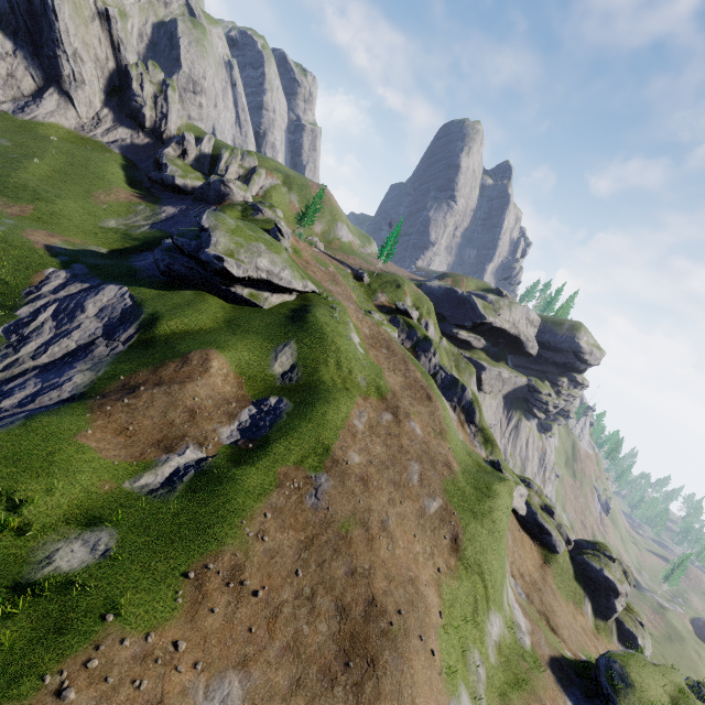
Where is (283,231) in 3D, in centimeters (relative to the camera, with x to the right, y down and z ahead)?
(-903, -1582, 4622)

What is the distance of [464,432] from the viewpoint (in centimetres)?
4266

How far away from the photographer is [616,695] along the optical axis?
21.0 m

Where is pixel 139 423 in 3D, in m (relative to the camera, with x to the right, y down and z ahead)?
(-12.80, 4.27, 21.17)

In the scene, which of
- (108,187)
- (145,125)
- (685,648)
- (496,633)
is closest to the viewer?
(496,633)

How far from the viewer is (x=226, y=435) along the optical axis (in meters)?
22.5

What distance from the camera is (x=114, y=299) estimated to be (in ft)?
102

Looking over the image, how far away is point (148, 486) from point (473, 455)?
1048 inches

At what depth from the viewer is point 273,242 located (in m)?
37.9

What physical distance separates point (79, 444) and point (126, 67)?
73362 millimetres

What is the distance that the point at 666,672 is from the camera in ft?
79.1

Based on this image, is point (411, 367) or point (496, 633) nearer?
point (496, 633)

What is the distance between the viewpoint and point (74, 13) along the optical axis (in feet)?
182

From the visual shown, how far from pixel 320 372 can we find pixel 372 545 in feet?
48.0

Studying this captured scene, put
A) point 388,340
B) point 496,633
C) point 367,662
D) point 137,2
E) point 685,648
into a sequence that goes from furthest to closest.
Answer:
1. point 137,2
2. point 685,648
3. point 388,340
4. point 496,633
5. point 367,662

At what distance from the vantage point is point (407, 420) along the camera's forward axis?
3025 cm

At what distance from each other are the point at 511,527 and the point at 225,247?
39.4 m

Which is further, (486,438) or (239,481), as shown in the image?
(486,438)

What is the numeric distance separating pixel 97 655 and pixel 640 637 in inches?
1949

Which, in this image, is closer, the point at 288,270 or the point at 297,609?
the point at 297,609

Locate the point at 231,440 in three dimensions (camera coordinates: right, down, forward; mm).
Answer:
(-7608, 5524, 22234)

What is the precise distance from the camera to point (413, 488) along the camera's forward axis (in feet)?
77.4

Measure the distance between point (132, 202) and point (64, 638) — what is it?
56.7m
